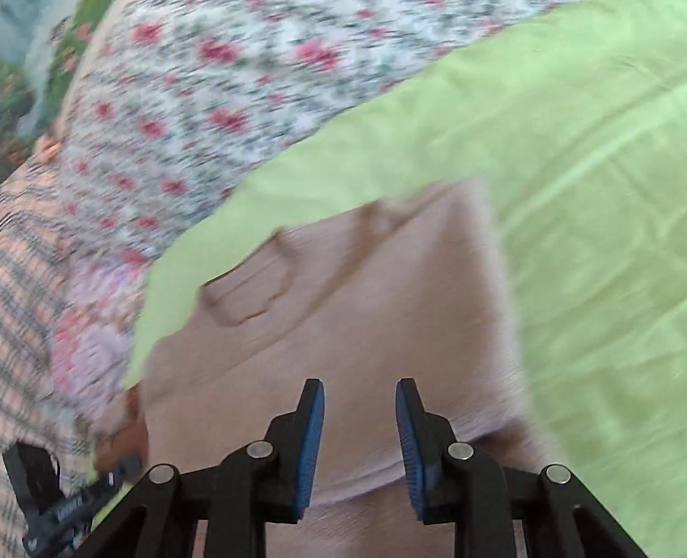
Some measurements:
[request] Order the green sheet @ (629, 192) and pixel (386, 140) by distance to the camera: which is closest? Answer "n/a" if you can't see it.
[reply] green sheet @ (629, 192)
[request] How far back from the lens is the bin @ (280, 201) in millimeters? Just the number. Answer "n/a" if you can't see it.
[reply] n/a
